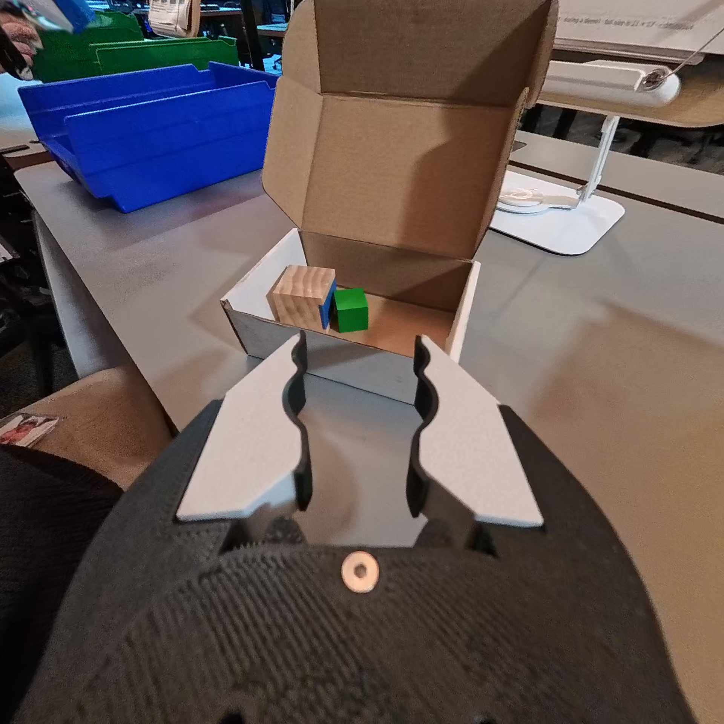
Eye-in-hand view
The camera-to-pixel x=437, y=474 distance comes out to 2.8 inches.
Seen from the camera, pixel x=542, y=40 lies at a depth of 6.8 inches.
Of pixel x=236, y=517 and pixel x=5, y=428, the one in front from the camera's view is pixel x=236, y=517.
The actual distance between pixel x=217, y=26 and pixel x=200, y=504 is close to 189.8 inches.
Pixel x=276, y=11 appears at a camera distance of 148.1 inches.
